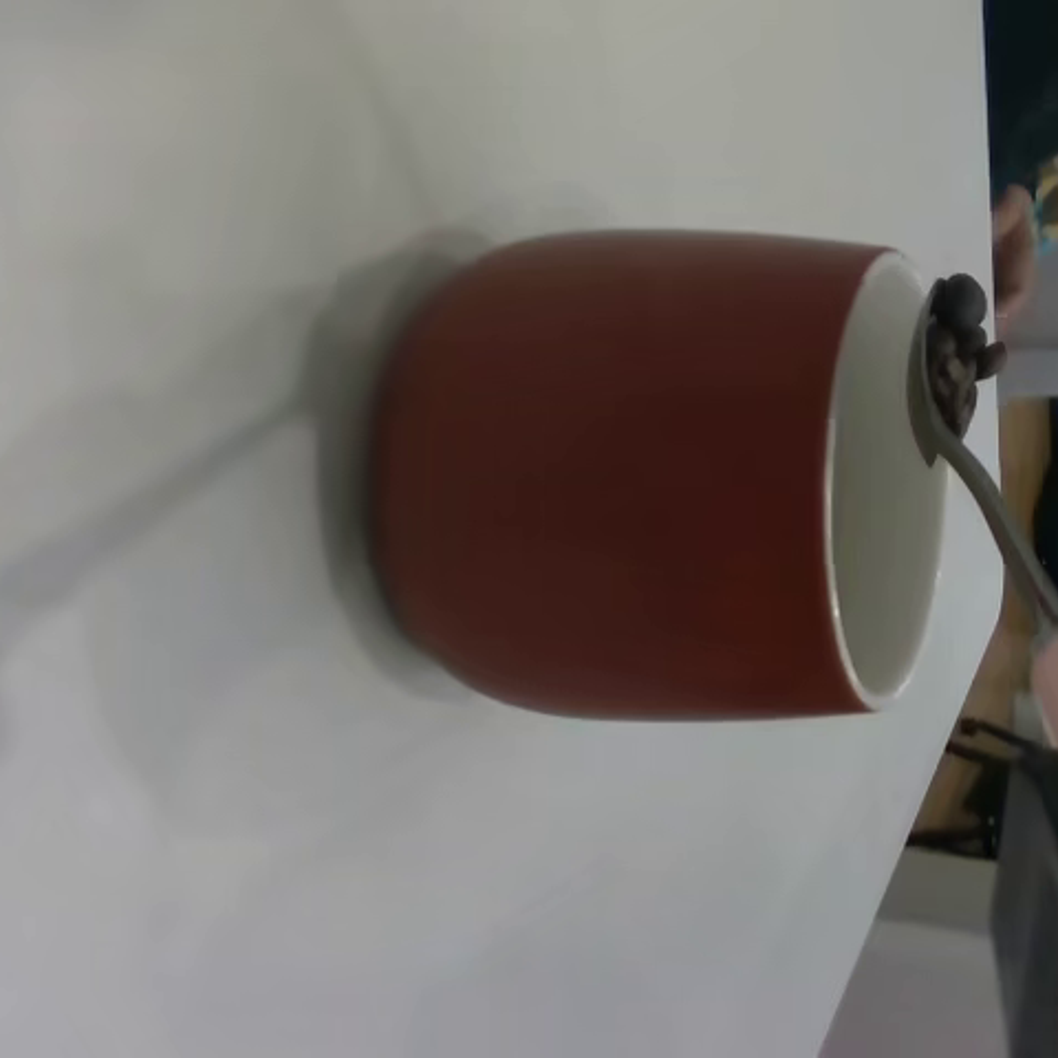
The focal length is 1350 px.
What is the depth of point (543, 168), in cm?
29.9
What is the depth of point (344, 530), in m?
0.24
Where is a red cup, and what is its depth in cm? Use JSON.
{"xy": [620, 472], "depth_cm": 21.4}
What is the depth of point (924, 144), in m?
0.61
